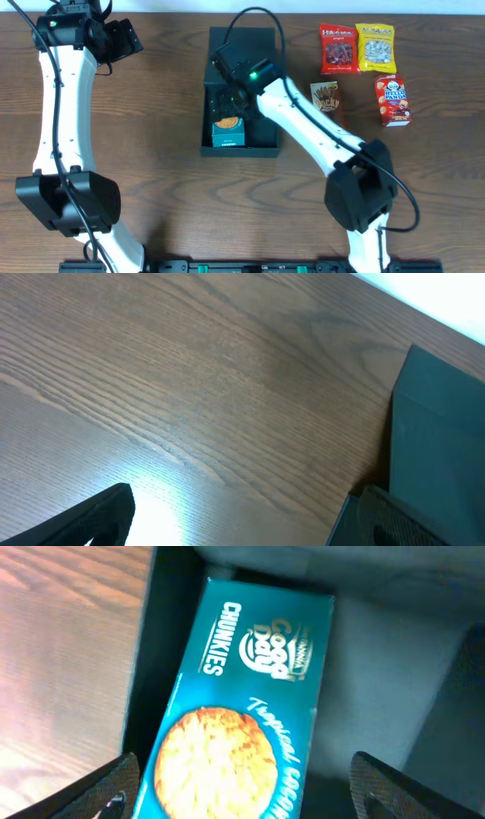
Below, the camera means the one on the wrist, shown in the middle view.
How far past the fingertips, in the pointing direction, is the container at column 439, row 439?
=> 22 cm
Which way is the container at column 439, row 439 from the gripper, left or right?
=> right
